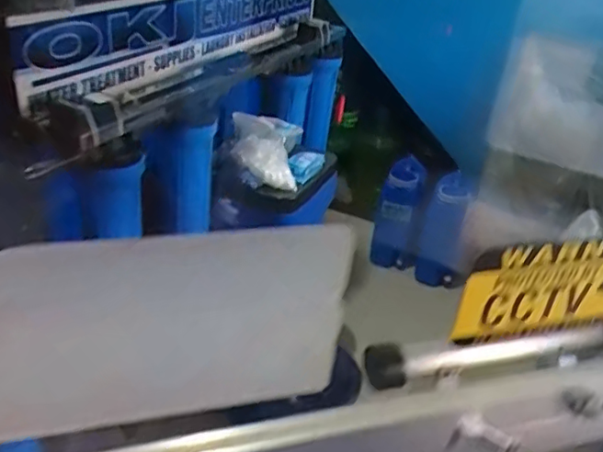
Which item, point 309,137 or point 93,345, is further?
point 309,137

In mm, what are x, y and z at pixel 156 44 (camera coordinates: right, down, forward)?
(-294, -369, 1198)

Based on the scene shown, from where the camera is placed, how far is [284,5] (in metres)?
1.677

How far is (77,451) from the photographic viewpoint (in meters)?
0.429

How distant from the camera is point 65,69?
3.256 ft

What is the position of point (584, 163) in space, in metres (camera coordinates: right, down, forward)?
(1.099, -0.241, 2.293)

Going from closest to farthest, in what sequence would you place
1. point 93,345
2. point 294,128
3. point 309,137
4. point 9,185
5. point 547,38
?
point 93,345 → point 9,185 → point 294,128 → point 309,137 → point 547,38

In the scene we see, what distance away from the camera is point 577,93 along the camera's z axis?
2.231 m

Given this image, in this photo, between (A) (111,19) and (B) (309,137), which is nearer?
(A) (111,19)

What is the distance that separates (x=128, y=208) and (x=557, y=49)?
5.881ft

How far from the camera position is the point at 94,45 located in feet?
3.434

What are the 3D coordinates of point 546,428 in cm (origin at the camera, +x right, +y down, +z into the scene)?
(23.9, 19.7, 57.5)

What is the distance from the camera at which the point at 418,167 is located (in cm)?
242.0

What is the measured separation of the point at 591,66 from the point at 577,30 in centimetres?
14.4

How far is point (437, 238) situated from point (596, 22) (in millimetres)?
995

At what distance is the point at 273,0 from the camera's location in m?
1.613

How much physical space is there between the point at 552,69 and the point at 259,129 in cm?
130.2

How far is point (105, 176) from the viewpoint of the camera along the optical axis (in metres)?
1.021

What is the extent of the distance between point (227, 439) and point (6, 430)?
0.517ft

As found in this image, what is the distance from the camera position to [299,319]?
16.50 inches

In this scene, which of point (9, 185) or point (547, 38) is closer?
point (9, 185)

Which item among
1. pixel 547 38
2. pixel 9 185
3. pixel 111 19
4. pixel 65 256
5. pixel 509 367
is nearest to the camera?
pixel 65 256

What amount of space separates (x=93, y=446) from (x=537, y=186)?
221.2cm
